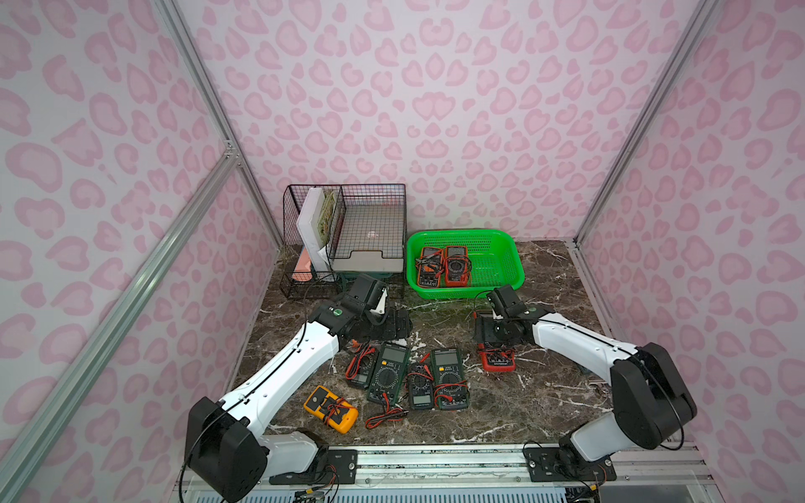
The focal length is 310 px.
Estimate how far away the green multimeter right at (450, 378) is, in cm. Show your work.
Physical size ≈ 9.1 cm
Endpoints: (433, 379), (466, 377)
Apparent size = √((466 - 433)² + (379 - 377)²) = 33 px
Depth = focal length · physical size / apparent size = 310 · 9.1 / 33 = 85.5 cm
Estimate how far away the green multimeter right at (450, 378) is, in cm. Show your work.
Physical size ≈ 16.7 cm
Endpoints: (447, 347), (453, 409)
Apparent size = √((453 - 447)² + (409 - 347)²) = 62 px
Depth = focal length · physical size / apparent size = 310 · 16.7 / 62 = 83.5 cm
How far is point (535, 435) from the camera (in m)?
0.80
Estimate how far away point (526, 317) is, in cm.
65.4
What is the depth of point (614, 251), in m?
1.08
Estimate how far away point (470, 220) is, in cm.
120.5
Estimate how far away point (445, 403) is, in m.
0.81
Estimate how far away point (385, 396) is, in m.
0.82
